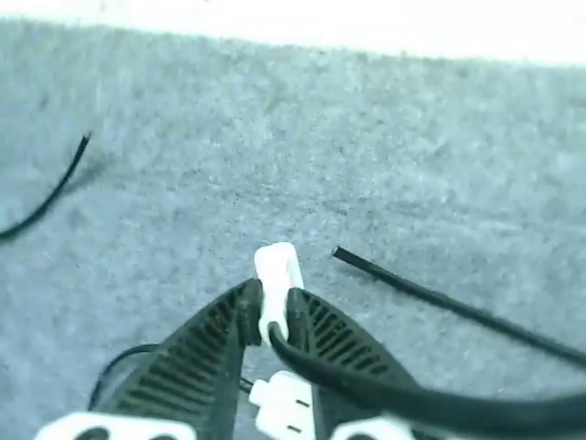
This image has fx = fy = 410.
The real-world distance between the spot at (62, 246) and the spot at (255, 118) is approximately 5.4in.
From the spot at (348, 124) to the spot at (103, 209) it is 5.7in.
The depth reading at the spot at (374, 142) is 8.0in.
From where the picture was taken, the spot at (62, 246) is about 9.5in away.
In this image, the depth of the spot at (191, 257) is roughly 8.8in.
